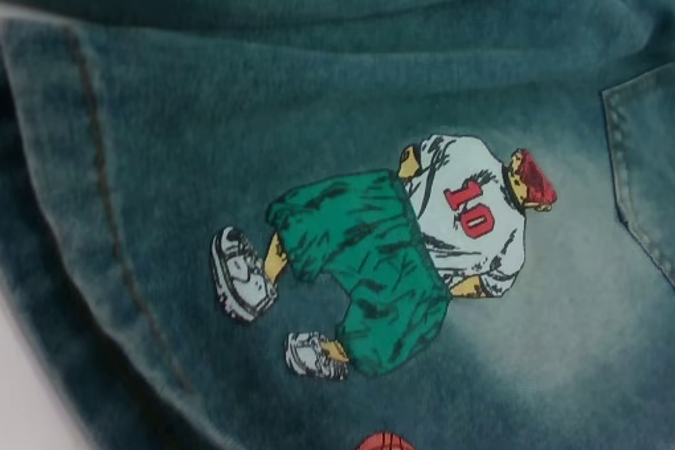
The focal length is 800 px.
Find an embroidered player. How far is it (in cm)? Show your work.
Location: (399, 246)
Endpoints: (347, 177), (437, 334)
Size in pixels = sqrt((437 - 347)^2 + (334 - 177)^2) = 181 px
True size ≈ 5.6 cm
Depth = focal length * true size / size in pixels = 800 * 5.6 / 181 = 24.8 cm
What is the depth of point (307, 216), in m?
0.231
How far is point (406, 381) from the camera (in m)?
0.232
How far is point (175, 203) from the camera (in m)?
0.201
